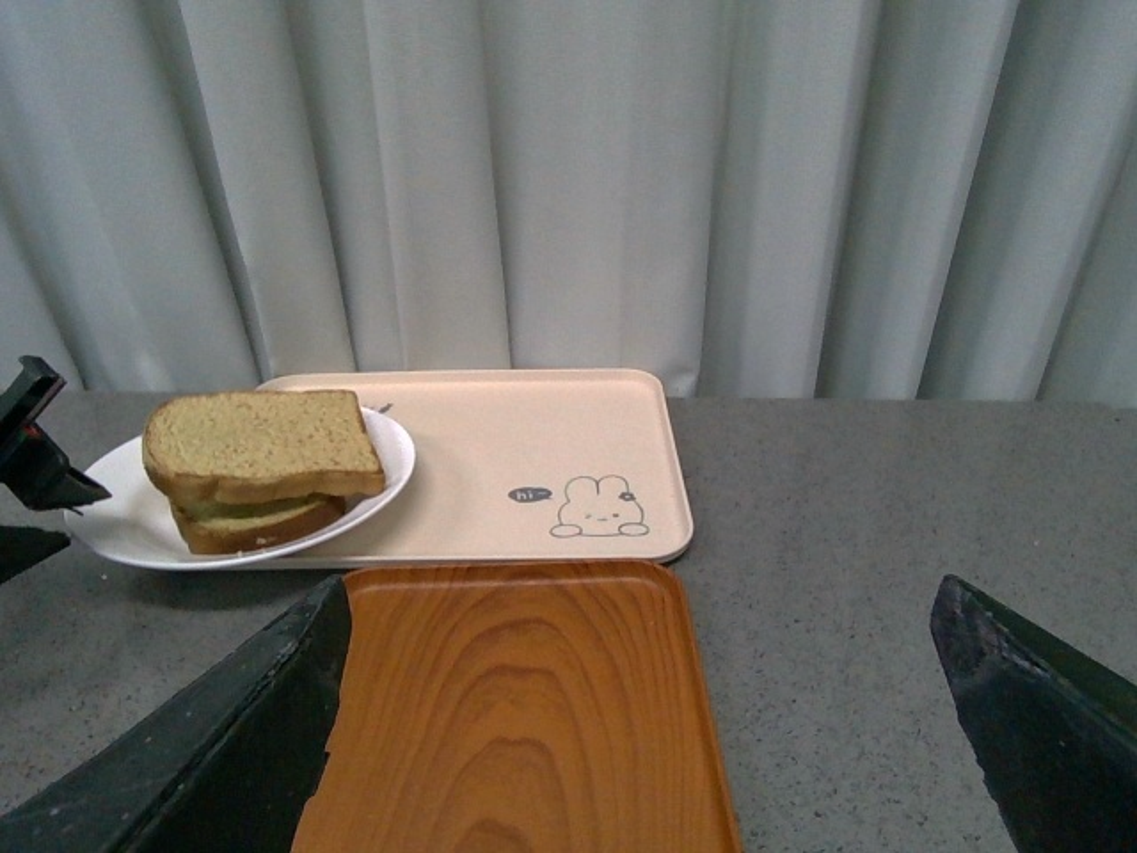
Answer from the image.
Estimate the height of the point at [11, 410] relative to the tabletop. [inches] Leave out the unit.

5.2

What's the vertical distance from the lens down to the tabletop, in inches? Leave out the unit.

12.4

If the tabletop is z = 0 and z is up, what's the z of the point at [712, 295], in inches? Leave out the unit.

3.4

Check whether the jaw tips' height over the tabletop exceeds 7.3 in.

yes

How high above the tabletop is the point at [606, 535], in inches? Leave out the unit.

0.0

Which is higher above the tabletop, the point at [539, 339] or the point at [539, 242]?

point at [539, 242]

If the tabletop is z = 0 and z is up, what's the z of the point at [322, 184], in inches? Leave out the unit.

7.3

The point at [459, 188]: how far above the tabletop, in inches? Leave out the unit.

7.4

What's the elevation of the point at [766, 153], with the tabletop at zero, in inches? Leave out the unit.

8.3

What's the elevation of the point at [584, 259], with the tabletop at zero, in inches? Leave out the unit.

4.9

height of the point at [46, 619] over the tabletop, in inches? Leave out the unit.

0.0

